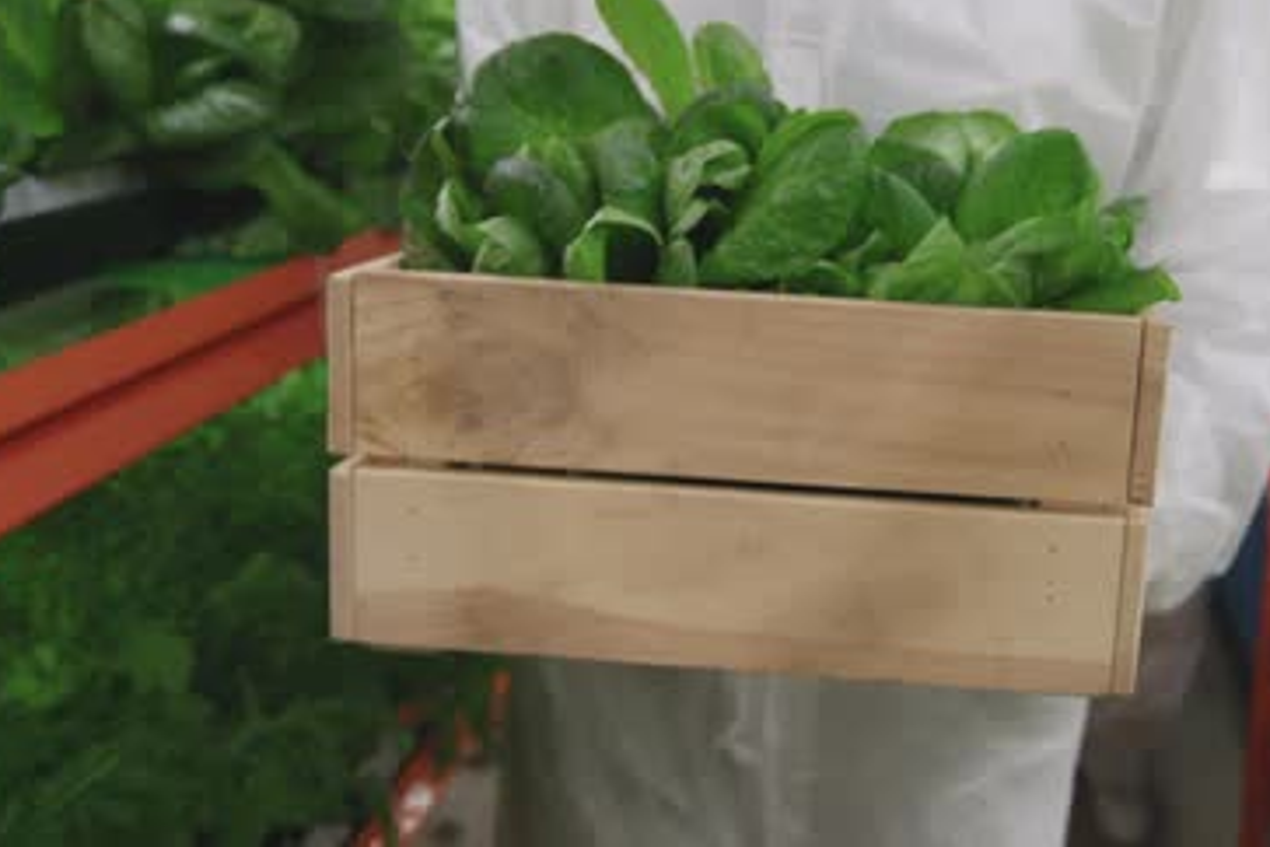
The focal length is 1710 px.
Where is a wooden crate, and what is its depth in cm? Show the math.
Location: (743, 481)
Edge pixels: (330, 439), (1142, 509)
Span in the image = sqrt((1142 - 330)**2 + (509 - 439)**2) = 815 px
Actual span ~ 39.3 cm
Distance = focal length * actual span / span in the image = 1710 * 39.3 / 815 = 82.5 cm
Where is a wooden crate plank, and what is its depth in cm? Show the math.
Location: (743, 386)
Edge pixels: (351, 358), (1135, 414)
Span in the image = sqrt((1135 - 351)**2 + (414 - 358)**2) = 786 px
Actual span ~ 37.3 cm
Distance = focal length * actual span / span in the image = 1710 * 37.3 / 786 = 81.1 cm
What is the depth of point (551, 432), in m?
0.827
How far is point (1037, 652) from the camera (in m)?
0.833
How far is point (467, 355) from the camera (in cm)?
81.7
